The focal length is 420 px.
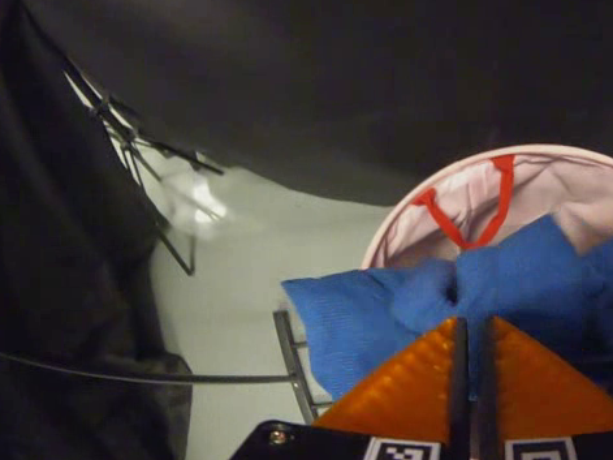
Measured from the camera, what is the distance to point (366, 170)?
2.481ft

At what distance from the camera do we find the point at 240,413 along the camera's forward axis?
2.949 ft

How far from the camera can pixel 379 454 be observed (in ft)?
0.244

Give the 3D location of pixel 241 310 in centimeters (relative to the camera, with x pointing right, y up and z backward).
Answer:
(-16.4, -21.3, -96.8)

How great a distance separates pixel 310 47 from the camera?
0.463 meters

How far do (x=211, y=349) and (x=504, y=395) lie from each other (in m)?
0.961

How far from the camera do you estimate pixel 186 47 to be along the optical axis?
0.496 metres

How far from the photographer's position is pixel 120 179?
0.829 metres

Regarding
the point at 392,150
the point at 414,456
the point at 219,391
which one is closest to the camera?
the point at 414,456

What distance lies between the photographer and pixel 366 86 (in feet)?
1.704

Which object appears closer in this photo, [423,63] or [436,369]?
[436,369]

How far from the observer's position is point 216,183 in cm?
110.5

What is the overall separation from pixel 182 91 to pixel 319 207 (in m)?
0.482

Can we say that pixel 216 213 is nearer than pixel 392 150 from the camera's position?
No

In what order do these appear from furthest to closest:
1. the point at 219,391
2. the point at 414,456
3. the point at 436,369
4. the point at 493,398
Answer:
the point at 219,391, the point at 436,369, the point at 493,398, the point at 414,456

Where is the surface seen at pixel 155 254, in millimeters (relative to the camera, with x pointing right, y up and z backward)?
(-420, -88, -1088)

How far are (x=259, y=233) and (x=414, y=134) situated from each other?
1.710 ft

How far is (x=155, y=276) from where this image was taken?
1.070 metres

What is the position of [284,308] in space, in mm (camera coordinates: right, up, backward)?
(-59, -198, -937)

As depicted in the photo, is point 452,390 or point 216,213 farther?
point 216,213

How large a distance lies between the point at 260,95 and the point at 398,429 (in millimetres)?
563

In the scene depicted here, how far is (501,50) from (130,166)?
2.693 feet
